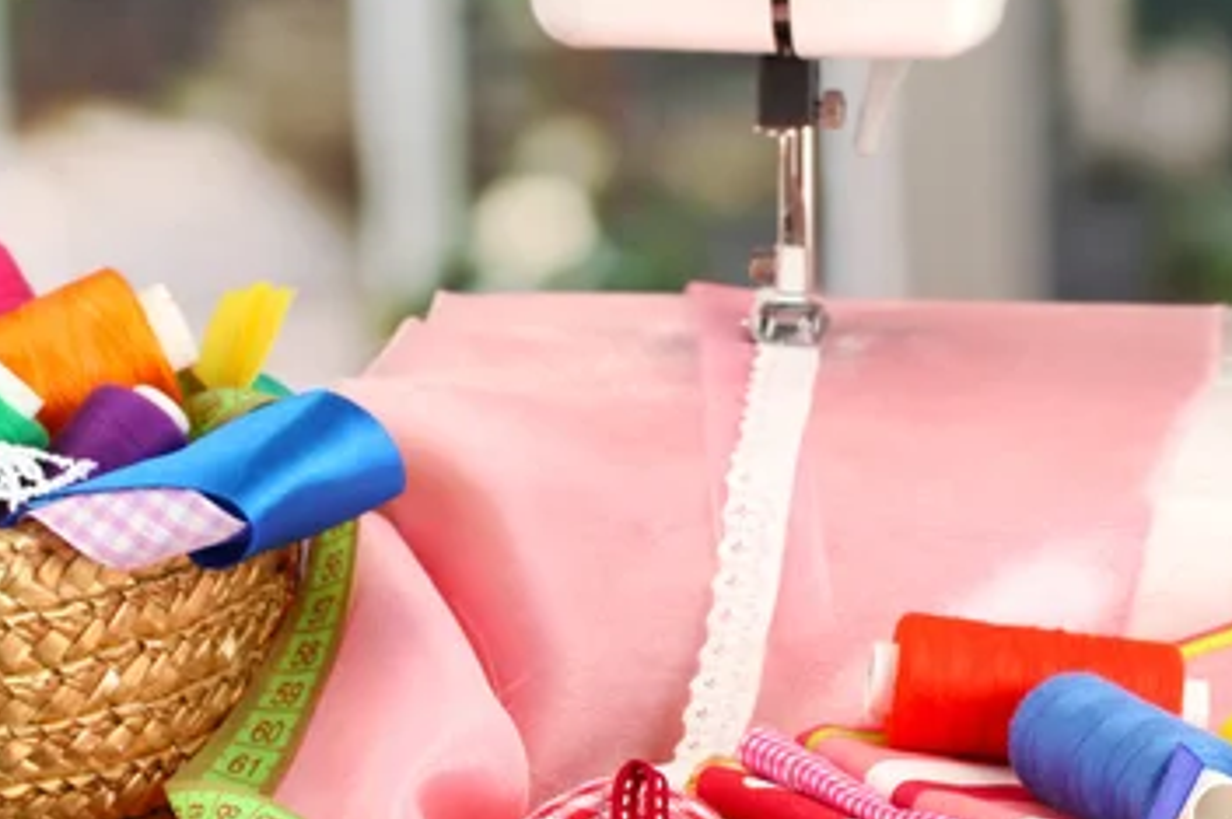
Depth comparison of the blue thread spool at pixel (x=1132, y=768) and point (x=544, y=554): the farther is point (x=544, y=554).
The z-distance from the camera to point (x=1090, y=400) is 109.0 centimetres.
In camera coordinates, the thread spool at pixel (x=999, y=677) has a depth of 98.4 centimetres.
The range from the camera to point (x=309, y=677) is 106.4 centimetres.
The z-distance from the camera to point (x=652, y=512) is 107.2 centimetres.
